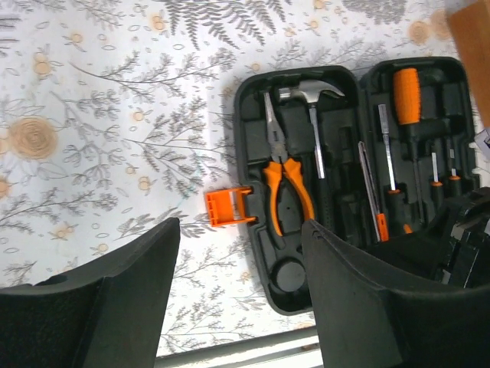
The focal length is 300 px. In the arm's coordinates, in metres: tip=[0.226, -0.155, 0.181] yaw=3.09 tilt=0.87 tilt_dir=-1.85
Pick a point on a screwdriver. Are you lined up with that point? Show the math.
Screwdriver: at (406, 78)
Spot straight below the gripper: (200, 199)
Error right in the image ≈ 0.229 m
Error up in the image ≈ 0.136 m
Image right, in the arm's axes = (cos(yaw), sin(yaw)) = (cos(3.09), sin(3.09)) = (-0.999, 0.052)
Image up, in the arm's axes = (-sin(yaw), cos(yaw)) = (-0.052, -0.999)
Move = error right × image right + error up × image up = 0.229 × (-0.999, 0.052) + 0.136 × (-0.052, -0.999) = (-0.236, -0.124) m
Target = tip + move = (0.226, -0.155) + (-0.236, -0.124) = (-0.010, -0.279) m
Length of the move = √((-0.236)² + (-0.124)²) = 0.267 m
Lined up (within 0.02 m)? 0.267 ≥ 0.02, so no
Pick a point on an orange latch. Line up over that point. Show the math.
Orange latch: at (225, 203)
Spot straight below the gripper: (200, 199)
Error right in the image ≈ 0.024 m
Error up in the image ≈ -0.004 m
Image right, in the arm's axes = (cos(yaw), sin(yaw)) = (cos(3.09), sin(3.09)) = (-0.999, 0.052)
Image up, in the arm's axes = (-sin(yaw), cos(yaw)) = (-0.052, -0.999)
Move = error right × image right + error up × image up = 0.024 × (-0.999, 0.052) + (-0.004) × (-0.052, -0.999) = (-0.024, 0.005) m
Target = tip + move = (0.226, -0.155) + (-0.024, 0.005) = (0.202, -0.150) m
Length of the move = √((-0.024)² + 0.005²) = 0.025 m
Lined up before the move (within 0.02 m)? 0.025 ≥ 0.02, so no
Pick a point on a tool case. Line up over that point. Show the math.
Tool case: at (347, 118)
Spot straight below the gripper: (200, 199)
Error right in the image ≈ 0.156 m
Error up in the image ≈ 0.087 m
Image right, in the arm's axes = (cos(yaw), sin(yaw)) = (cos(3.09), sin(3.09)) = (-0.999, 0.052)
Image up, in the arm's axes = (-sin(yaw), cos(yaw)) = (-0.052, -0.999)
Move = error right × image right + error up × image up = 0.156 × (-0.999, 0.052) + 0.087 × (-0.052, -0.999) = (-0.160, -0.079) m
Target = tip + move = (0.226, -0.155) + (-0.160, -0.079) = (0.066, -0.234) m
Length of the move = √((-0.160)² + (-0.079)²) = 0.178 m
Lined up before the move (within 0.02 m)? 0.178 ≥ 0.02, so no
